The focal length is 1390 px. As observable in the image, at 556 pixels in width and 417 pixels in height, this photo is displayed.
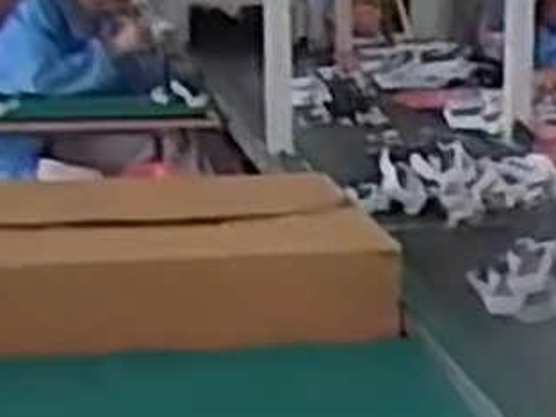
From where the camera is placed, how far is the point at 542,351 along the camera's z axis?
4.500 feet

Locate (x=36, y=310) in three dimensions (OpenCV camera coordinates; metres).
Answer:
(-0.221, 0.094, 1.293)

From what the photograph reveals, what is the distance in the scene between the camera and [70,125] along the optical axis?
257.4 centimetres

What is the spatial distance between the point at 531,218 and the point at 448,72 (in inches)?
38.65

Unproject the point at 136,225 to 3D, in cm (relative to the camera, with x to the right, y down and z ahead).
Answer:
(-14.9, 1.8, 148.6)

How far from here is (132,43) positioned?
285.9 centimetres

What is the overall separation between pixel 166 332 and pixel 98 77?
1520 mm

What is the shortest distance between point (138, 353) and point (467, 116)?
1.041m

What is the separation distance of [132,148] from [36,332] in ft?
4.515

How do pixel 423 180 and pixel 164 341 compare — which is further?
pixel 423 180

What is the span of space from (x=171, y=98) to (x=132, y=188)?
3.499 feet

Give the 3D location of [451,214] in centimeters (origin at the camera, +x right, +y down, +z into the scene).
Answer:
(21.4, 0.7, 170.3)

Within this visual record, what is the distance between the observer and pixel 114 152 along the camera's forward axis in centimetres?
267.6

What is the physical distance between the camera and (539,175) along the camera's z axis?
67.69 inches

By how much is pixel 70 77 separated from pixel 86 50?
74 millimetres

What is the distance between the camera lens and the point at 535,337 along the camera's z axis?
1.367 metres

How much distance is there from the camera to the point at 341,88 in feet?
7.872

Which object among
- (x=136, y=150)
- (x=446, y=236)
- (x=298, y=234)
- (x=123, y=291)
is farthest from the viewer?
(x=136, y=150)

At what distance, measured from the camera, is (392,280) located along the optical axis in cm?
132.5

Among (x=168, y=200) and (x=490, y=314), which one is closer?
(x=490, y=314)

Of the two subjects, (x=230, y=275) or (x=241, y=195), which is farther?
(x=241, y=195)

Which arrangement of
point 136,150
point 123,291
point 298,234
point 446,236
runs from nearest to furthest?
point 123,291
point 298,234
point 446,236
point 136,150

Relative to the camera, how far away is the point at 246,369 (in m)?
1.233
